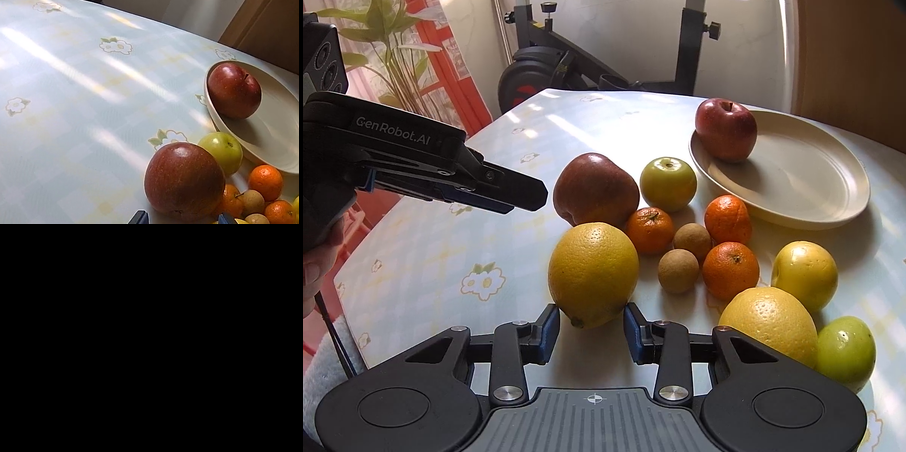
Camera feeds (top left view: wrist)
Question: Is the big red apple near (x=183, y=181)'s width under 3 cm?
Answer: No.

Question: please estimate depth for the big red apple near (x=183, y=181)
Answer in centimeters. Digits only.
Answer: 18.6

